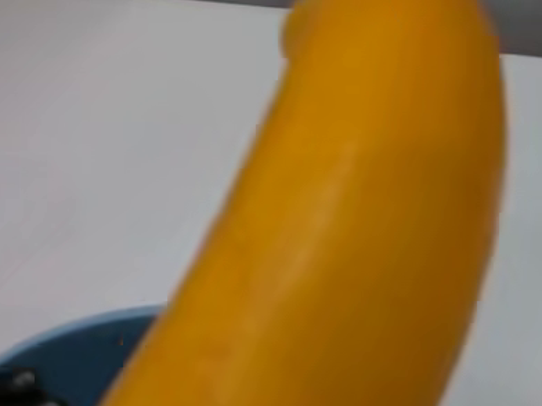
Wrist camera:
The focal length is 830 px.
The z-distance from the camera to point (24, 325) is 43 centimetres.
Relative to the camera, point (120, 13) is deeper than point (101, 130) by 12 centimetres.
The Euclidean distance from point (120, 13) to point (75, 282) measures 29 centimetres.
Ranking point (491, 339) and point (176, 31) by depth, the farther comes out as point (176, 31).
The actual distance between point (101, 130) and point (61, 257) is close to 11 centimetres.
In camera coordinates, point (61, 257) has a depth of 47 centimetres.
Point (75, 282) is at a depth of 45 centimetres.
